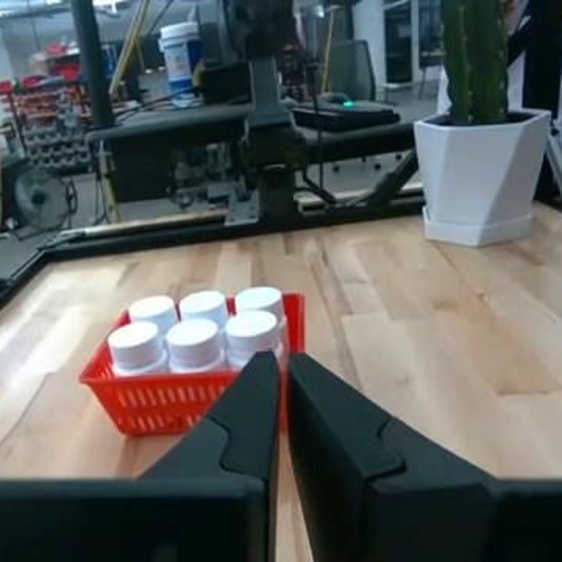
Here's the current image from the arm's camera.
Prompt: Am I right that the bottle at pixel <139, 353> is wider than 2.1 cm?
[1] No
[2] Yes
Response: [2]

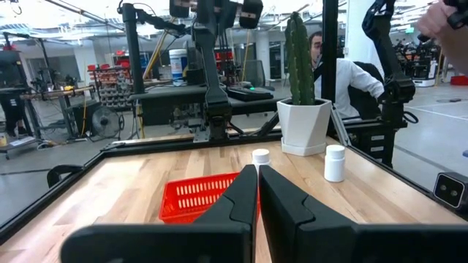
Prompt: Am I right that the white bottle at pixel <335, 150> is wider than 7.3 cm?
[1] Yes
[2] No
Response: [2]

